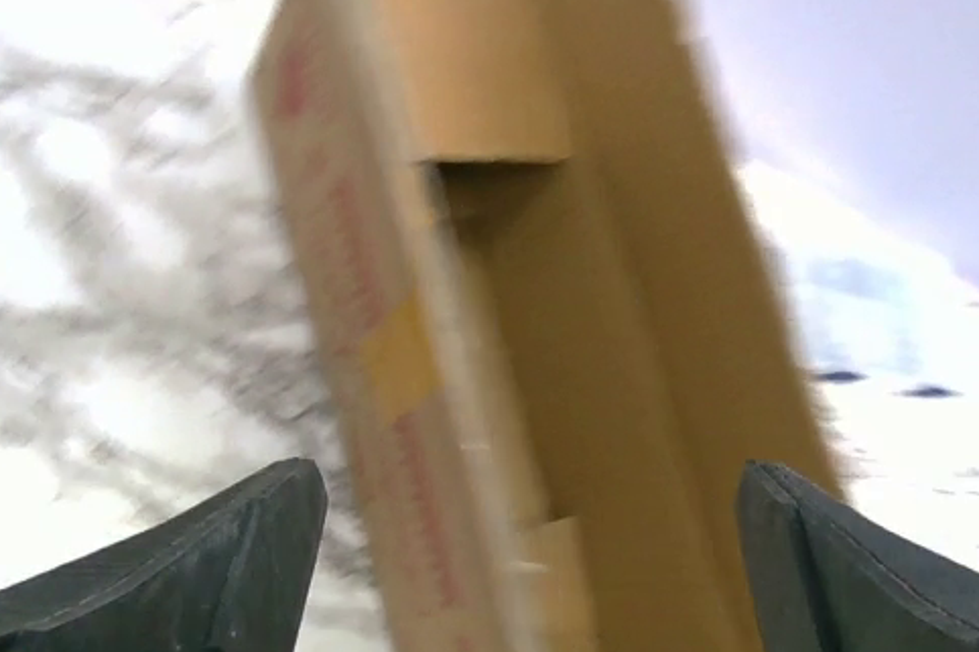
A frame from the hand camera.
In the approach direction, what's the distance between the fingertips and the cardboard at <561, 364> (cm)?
21.9

